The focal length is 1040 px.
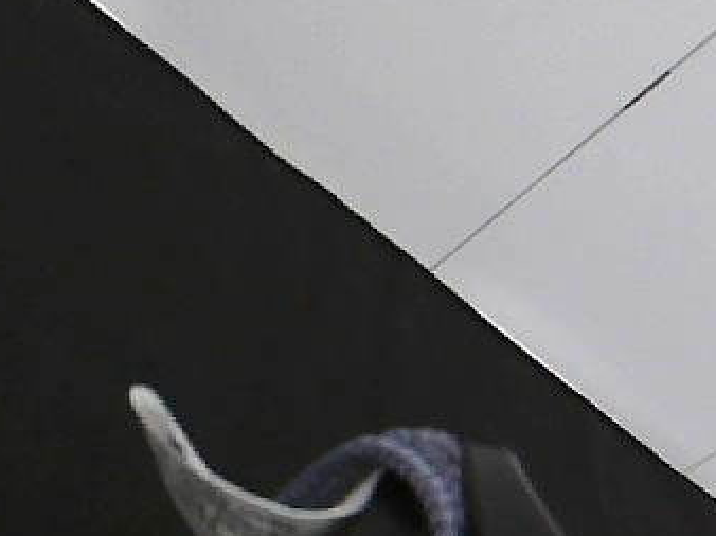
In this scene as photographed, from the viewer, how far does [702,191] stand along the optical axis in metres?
0.917

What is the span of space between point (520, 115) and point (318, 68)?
0.175 meters

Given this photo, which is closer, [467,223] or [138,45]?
[138,45]

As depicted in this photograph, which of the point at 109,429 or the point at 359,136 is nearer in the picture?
the point at 109,429

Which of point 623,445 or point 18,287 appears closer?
point 18,287

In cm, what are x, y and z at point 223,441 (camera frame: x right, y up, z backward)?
(-7.8, -10.2, -62.4)

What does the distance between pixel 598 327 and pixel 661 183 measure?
0.167m

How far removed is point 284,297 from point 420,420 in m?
0.139

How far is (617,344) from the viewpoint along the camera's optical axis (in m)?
1.019

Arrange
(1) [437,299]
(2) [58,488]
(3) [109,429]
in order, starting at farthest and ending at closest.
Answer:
(1) [437,299] → (3) [109,429] → (2) [58,488]

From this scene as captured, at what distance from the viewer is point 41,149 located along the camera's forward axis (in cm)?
67.9

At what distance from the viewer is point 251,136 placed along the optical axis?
0.887 m

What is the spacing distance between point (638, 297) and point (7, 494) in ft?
2.132

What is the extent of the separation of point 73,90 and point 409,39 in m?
0.271

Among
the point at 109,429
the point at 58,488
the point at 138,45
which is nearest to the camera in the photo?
the point at 58,488

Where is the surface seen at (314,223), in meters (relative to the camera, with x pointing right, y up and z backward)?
(-0.036, 0.037, -0.866)

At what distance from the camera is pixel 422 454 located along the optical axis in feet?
0.373

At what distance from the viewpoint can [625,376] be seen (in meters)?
1.041

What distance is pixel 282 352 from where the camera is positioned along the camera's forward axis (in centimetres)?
72.1

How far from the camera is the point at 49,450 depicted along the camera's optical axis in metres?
0.535

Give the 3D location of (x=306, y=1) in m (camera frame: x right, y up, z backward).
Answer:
(-0.041, 0.215, -0.844)

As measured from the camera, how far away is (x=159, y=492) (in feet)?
1.857

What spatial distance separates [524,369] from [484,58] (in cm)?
29.8
